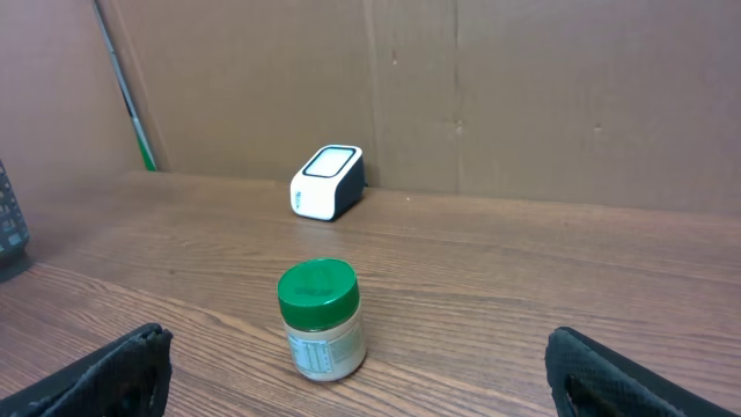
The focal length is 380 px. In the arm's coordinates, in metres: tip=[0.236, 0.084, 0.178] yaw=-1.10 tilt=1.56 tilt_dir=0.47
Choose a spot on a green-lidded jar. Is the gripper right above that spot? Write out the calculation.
Green-lidded jar: pixel (317, 285)
Spot straight below the gripper: below the picture
Offset right in the picture ≈ -0.051 m
Offset up in the picture ≈ 0.177 m
Picture right, in the arm's axes = (cos(yaw), sin(yaw)) = (cos(-1.10), sin(-1.10)) = (0.454, -0.891)
Picture up, in the arm's axes = (-sin(yaw), cos(yaw)) = (0.891, 0.454)
Move = offset right × picture right + offset up × picture up = -0.051 × (0.454, -0.891) + 0.177 × (0.891, 0.454) = (0.135, 0.126) m
Goal = tip + move = (0.236, 0.084) + (0.135, 0.126) = (0.371, 0.210) m
Length of the move = √(0.135² + 0.126²) = 0.185 m
Lined up (within 0.02 m)? 0.185 ≥ 0.02, so no
